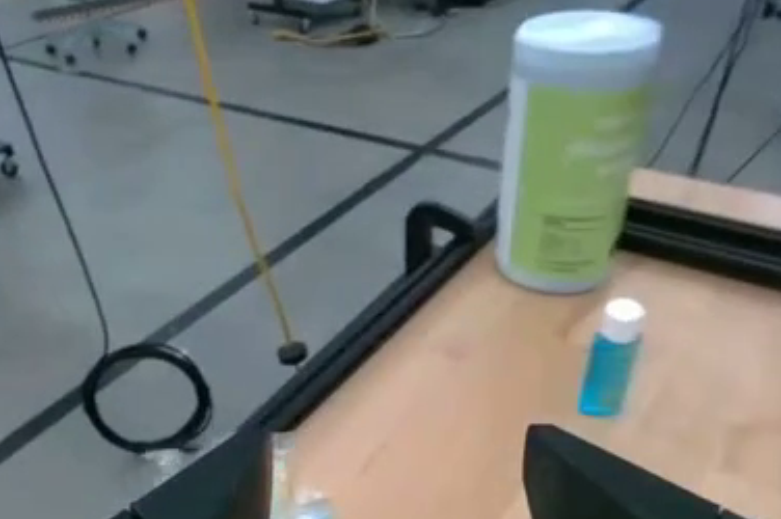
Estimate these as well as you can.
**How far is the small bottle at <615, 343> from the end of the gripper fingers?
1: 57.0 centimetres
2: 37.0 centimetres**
2

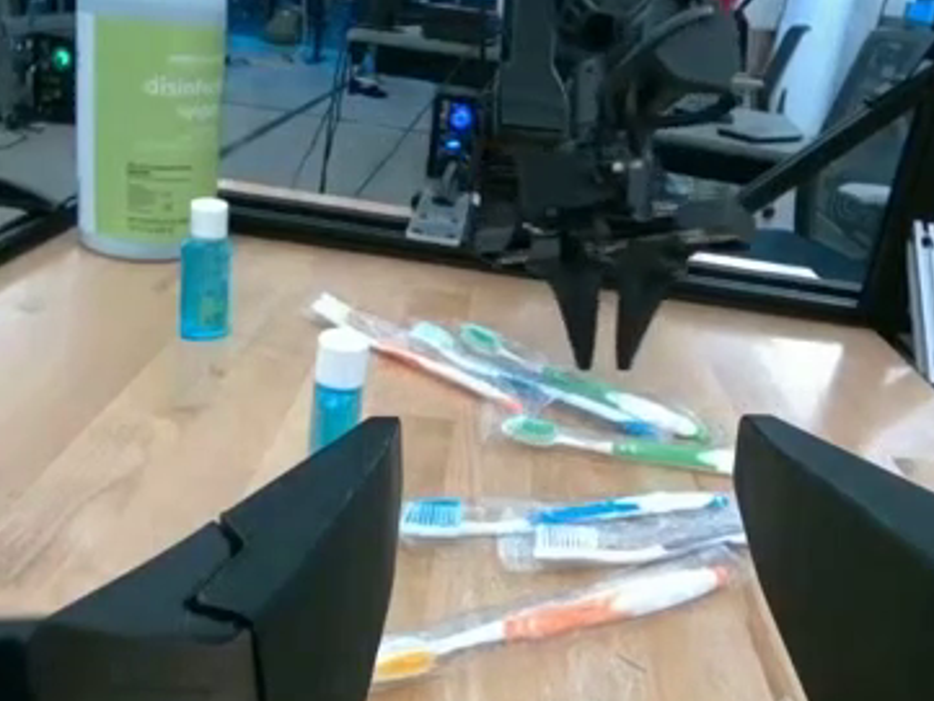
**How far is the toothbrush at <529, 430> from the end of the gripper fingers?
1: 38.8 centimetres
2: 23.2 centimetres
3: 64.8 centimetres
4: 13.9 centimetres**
1

